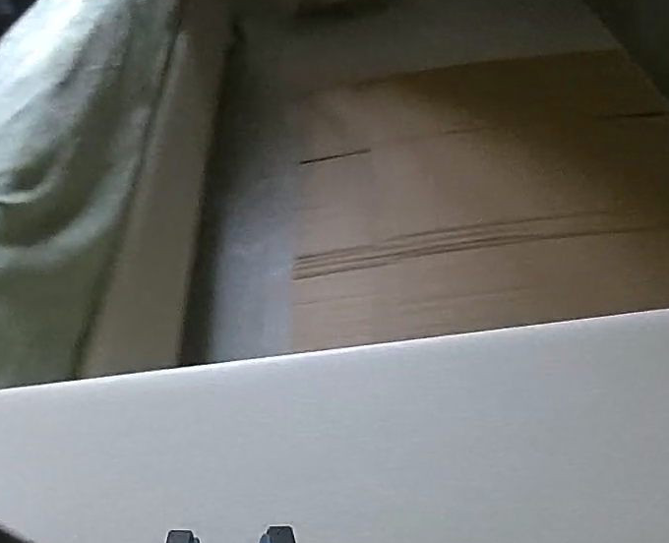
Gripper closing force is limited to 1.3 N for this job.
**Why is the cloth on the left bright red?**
The cloth on the left isn't red; it's pale green.

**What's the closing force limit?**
The closing force limit is 1.3 N.

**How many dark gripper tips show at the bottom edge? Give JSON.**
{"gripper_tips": 2}

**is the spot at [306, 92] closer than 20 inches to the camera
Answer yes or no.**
no

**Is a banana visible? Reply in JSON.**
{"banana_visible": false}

